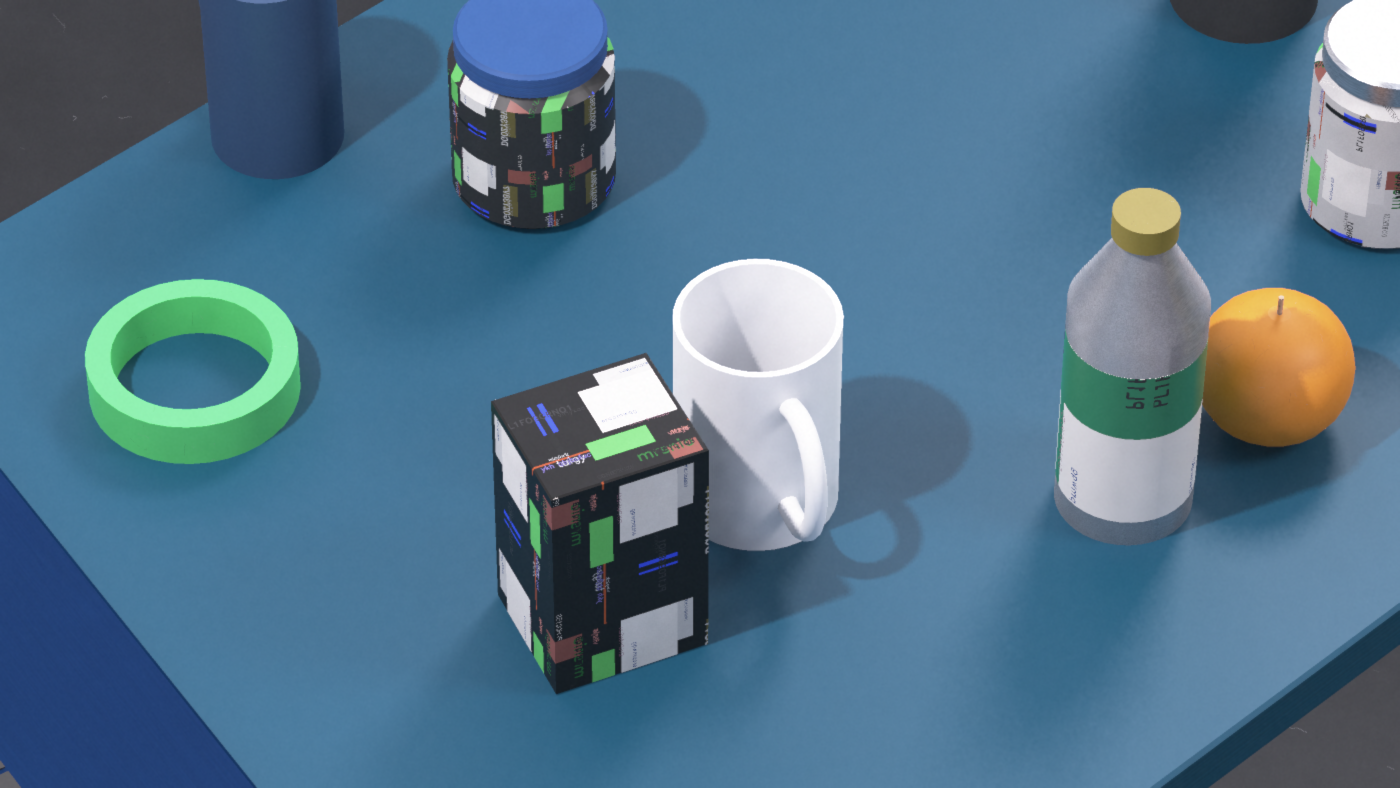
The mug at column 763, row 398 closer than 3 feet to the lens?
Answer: nope
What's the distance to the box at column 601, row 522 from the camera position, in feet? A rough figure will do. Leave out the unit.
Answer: 8
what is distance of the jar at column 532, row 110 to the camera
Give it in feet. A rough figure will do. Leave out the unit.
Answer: 8
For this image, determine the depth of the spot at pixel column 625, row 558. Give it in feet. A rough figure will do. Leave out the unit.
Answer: 8
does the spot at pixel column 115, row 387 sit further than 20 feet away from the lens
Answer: nope
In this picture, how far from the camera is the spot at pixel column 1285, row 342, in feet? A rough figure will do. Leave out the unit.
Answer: 8
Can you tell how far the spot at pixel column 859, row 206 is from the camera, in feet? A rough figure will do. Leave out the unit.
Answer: 9
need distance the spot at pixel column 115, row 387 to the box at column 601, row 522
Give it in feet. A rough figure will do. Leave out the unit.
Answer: 1
